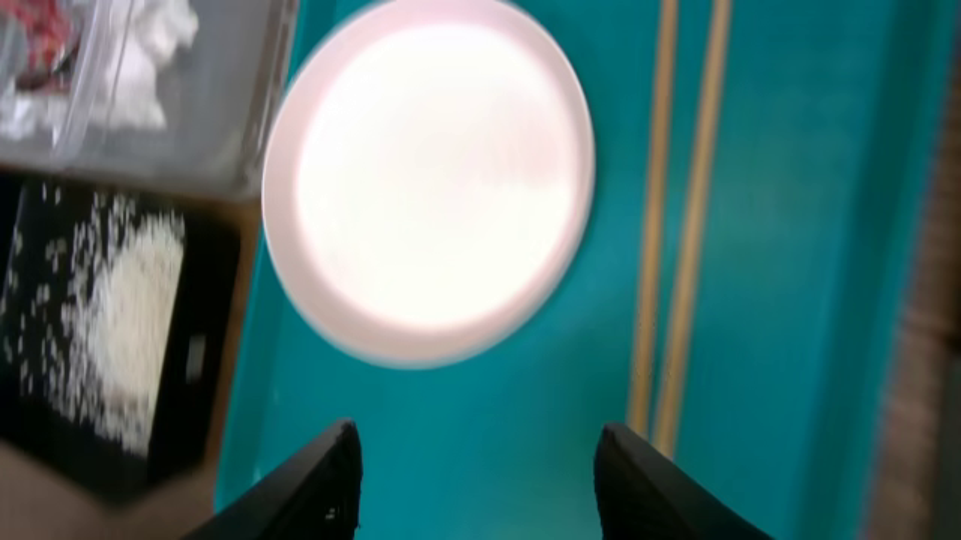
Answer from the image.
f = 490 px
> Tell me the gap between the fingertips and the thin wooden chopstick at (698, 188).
~6.5 inches
